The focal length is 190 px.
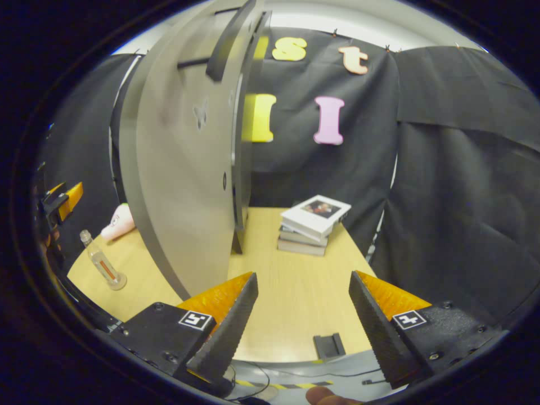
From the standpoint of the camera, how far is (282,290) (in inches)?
16.30

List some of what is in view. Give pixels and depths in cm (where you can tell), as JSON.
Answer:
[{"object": "tall grey cabinet door", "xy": [181, 169]}, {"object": "wooden table", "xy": [300, 304], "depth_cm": 36.6}]

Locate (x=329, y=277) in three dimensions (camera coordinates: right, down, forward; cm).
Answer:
(15.7, 23.7, 43.9)

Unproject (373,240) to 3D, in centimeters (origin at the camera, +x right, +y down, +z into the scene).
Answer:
(70.2, 29.9, 107.1)

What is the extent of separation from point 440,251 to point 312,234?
722 mm

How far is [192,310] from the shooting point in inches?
3.30

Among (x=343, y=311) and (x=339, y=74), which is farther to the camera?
(x=339, y=74)

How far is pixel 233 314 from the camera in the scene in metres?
0.087

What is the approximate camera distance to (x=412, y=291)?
0.709 m

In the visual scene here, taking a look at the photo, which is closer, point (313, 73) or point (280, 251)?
point (280, 251)

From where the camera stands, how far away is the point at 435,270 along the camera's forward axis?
57.2 cm

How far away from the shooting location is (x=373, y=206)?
978mm

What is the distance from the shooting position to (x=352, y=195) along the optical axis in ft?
3.186

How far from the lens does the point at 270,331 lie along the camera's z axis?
29.5 centimetres

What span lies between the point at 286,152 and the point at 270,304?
767 mm

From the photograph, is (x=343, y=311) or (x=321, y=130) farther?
(x=321, y=130)

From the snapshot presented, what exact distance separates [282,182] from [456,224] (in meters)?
0.919

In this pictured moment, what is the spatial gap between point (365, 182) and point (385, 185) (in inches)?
5.77
